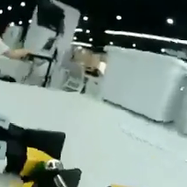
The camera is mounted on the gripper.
How much larger is the depth of point (x=129, y=31) than that of point (x=118, y=182) in centimetres? 467.7
Does point (x=169, y=106) or point (x=86, y=83) sit farther from the camera? point (x=86, y=83)
Tell me the distance from the viewpoint to point (x=150, y=91). In centimetres, please. 76.6
